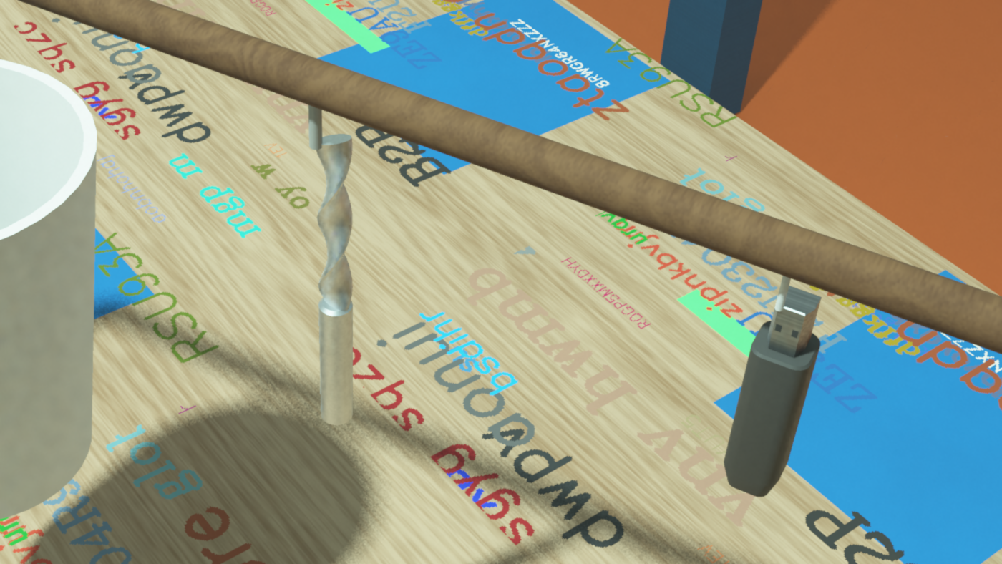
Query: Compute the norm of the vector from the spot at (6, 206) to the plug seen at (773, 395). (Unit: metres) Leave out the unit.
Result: 0.214
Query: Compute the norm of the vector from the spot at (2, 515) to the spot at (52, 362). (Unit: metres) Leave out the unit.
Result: 0.054
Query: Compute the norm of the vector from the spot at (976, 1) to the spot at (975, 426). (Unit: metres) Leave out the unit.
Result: 1.860
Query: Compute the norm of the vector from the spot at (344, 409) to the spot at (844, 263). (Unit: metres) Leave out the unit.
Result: 0.154
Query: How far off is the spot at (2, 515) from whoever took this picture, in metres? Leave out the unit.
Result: 0.398
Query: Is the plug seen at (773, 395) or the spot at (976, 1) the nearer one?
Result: plug seen at (773, 395)
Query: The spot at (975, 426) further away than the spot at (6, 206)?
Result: Yes.
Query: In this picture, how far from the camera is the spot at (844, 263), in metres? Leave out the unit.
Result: 0.286
